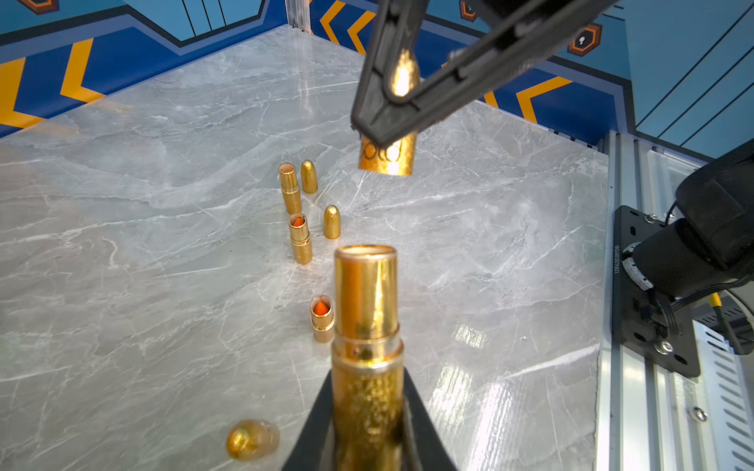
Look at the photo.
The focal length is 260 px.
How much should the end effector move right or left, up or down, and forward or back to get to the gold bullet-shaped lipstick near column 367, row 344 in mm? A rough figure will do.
0 mm left, 37 mm up and 18 mm back in the gripper frame.

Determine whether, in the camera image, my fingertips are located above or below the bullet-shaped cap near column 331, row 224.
In the camera image, the fingertips are below the bullet-shaped cap near column 331, row 224.

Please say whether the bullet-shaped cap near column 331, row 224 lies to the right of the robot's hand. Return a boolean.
False

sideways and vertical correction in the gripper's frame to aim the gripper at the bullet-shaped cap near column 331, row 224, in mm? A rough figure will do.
The alignment correction needed for the bullet-shaped cap near column 331, row 224 in the gripper frame is 40 mm left and 34 mm down.

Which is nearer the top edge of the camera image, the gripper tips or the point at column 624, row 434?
The gripper tips are closer to the top edge than the point at column 624, row 434.

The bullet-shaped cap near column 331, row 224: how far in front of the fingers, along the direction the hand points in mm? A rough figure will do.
I'd say 192 mm.

